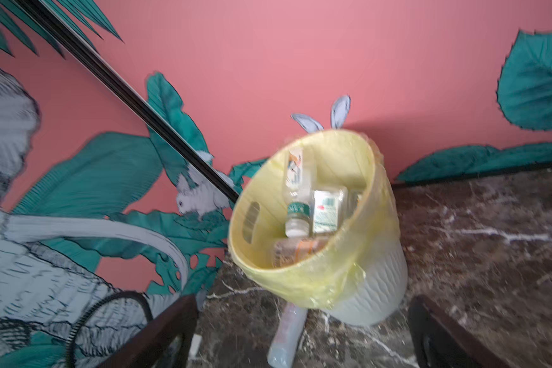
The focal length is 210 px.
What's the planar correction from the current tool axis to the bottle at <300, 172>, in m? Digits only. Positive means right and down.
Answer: -0.003, 0.065
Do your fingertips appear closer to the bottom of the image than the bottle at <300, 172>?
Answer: yes
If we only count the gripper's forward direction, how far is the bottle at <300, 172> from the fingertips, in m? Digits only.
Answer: 0.286
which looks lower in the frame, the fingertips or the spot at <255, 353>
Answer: the spot at <255, 353>
